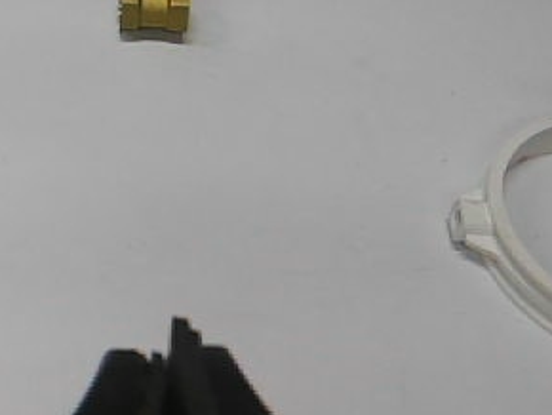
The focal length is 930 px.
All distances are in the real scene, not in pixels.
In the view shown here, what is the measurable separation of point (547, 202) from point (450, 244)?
56mm

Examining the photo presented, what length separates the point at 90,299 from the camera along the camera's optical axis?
36.1 centimetres

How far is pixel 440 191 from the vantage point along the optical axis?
433 millimetres

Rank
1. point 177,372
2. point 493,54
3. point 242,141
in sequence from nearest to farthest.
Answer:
point 177,372 < point 242,141 < point 493,54

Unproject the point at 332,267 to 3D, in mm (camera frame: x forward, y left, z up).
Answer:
(394, -23, -25)

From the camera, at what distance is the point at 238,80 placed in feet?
1.490

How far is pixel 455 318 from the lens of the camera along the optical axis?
390mm

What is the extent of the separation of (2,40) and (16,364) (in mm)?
177

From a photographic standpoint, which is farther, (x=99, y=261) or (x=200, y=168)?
(x=200, y=168)

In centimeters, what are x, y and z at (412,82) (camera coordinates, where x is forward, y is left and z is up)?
(47.5, -6.7, 6.2)

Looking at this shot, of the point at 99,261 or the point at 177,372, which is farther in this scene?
the point at 99,261

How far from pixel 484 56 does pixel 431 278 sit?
0.150 m

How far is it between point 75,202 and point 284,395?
0.119 meters

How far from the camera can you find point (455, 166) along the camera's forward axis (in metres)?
0.444

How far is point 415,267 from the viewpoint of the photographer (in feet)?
1.320

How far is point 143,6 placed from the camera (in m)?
0.447

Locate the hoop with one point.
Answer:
(543, 280)

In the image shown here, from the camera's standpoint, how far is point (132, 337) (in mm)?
355
